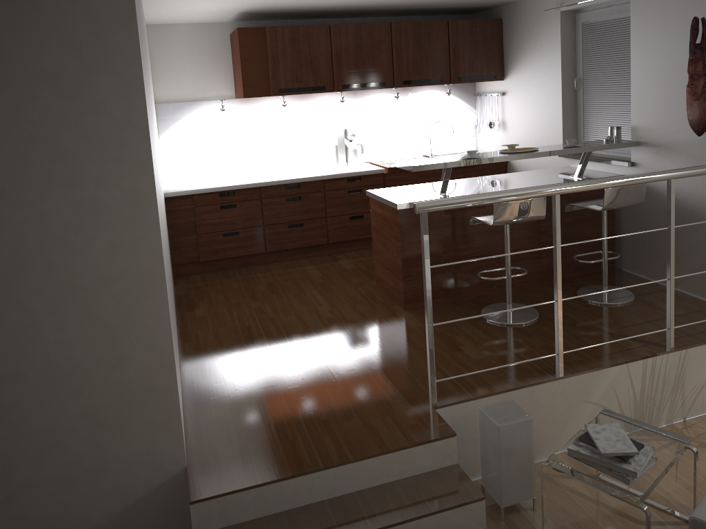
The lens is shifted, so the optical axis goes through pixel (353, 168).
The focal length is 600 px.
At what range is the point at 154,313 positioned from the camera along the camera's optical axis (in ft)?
8.44

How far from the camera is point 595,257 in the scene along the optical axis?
15.8 feet

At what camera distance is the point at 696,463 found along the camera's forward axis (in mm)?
2702

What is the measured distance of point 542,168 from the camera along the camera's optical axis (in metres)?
5.84

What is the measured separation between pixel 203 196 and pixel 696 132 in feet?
13.0

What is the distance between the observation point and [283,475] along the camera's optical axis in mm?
2579

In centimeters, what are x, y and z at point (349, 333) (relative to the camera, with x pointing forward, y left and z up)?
(402, 2, -110)

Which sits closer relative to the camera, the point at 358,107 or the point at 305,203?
the point at 305,203

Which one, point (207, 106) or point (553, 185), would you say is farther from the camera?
point (207, 106)

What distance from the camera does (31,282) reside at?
241cm

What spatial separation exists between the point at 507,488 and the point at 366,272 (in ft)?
8.57

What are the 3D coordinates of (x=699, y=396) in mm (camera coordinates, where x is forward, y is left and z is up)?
(3583, -2056, -1357)

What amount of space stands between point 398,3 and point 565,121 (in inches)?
72.9

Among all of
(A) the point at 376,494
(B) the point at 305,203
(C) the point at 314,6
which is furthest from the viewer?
(B) the point at 305,203

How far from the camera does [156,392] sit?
261 cm

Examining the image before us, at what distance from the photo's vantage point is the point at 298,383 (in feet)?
11.1

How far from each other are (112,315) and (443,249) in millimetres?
2509

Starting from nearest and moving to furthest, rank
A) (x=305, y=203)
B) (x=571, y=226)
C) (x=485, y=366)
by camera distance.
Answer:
(x=485, y=366) → (x=571, y=226) → (x=305, y=203)

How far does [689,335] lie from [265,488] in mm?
2665

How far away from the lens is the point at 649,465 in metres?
2.55

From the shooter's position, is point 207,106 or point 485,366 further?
point 207,106

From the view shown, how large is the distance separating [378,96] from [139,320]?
4425 mm

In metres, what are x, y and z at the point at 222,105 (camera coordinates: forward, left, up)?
(5.58, 1.21, 0.58)
